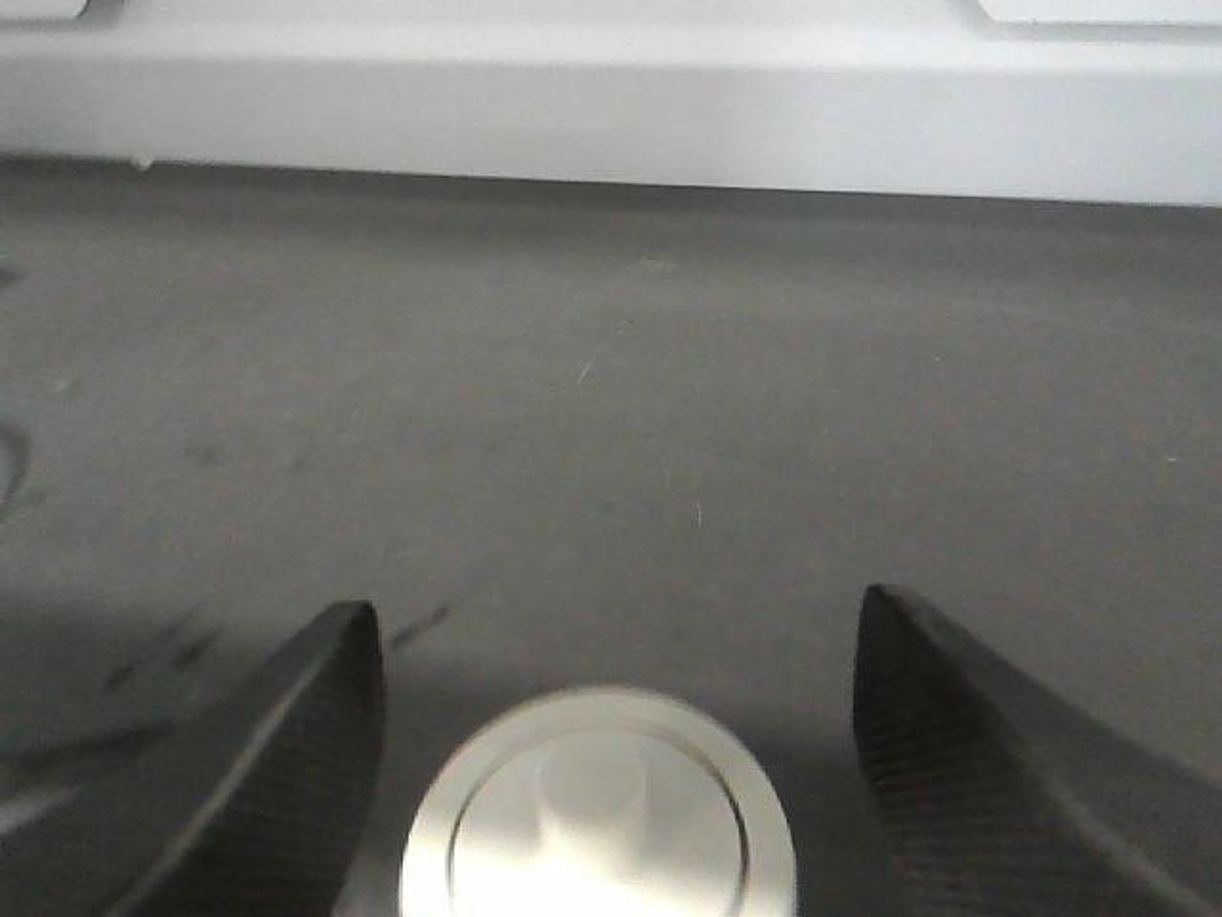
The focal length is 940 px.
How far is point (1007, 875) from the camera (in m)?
0.078
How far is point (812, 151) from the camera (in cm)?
73.8
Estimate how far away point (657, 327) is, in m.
0.570
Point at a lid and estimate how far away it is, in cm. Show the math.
Location: (604, 801)
Edges: (422, 803), (778, 803)
Span in the image = 778 − 422 = 356 px
True span ≈ 7.7 cm
Distance = focal length × true span / span in the image = 940 × 7.7 / 356 = 20.3 cm
